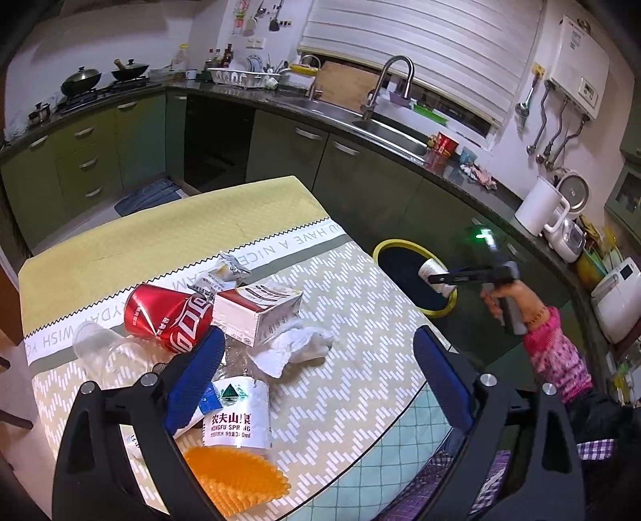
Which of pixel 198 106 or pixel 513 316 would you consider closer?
pixel 513 316

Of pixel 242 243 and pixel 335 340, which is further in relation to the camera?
pixel 242 243

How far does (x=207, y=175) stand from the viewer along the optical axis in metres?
1.402

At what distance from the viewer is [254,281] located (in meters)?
0.355

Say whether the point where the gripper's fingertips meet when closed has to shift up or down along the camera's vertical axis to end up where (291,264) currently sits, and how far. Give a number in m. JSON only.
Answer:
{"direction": "up", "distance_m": 0.031}

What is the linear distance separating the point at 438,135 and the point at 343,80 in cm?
65.2

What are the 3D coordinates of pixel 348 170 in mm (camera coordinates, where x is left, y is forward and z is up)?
(-122, 953, 375)

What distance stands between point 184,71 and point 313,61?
1170 millimetres

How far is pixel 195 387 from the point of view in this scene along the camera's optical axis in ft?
0.262

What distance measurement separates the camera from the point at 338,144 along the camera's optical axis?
89.9cm

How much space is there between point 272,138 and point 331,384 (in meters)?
1.078

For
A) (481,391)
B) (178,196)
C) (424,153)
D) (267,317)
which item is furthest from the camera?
(178,196)

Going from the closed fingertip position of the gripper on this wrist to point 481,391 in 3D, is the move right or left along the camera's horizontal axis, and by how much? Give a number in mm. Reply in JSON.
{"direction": "right", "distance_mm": 57}

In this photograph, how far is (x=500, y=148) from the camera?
3.240ft

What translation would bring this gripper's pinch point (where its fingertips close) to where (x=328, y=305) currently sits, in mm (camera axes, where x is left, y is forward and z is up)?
(-15, 231, -29)

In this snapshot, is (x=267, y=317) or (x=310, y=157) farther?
(x=310, y=157)

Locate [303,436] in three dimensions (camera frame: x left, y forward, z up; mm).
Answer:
(17, 222, -192)

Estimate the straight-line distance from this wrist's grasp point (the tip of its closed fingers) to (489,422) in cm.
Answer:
9.8

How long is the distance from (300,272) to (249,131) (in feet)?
3.287

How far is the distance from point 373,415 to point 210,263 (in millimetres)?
316

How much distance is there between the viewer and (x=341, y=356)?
30.7 centimetres

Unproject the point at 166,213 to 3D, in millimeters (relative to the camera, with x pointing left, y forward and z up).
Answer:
(270, 372, 87)

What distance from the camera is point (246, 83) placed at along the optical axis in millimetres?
1172

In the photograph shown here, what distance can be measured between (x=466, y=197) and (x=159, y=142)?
1.921 metres

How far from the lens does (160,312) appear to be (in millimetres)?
221

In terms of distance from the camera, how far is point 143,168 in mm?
1380

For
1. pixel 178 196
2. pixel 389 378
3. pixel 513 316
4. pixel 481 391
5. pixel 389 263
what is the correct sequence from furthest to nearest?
pixel 178 196, pixel 389 263, pixel 513 316, pixel 389 378, pixel 481 391
